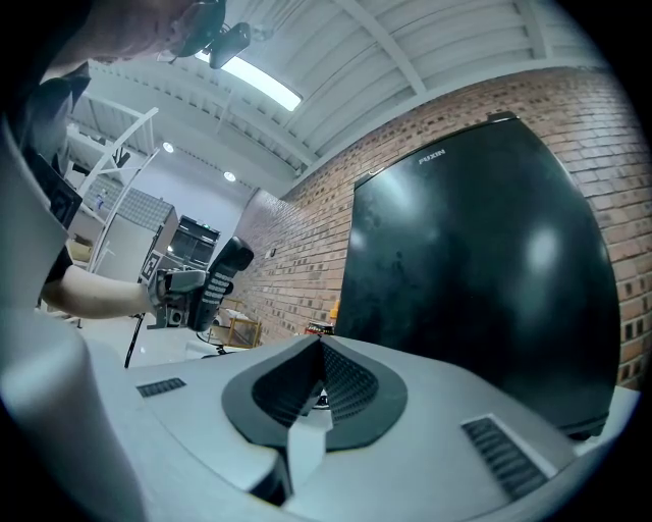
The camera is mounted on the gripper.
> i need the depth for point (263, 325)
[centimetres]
128.2 centimetres
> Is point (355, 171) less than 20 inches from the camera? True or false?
False
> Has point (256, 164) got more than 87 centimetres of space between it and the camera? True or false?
True
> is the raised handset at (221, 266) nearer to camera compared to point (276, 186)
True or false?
True
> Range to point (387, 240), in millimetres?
246 millimetres
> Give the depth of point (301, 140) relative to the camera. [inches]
69.7 inches
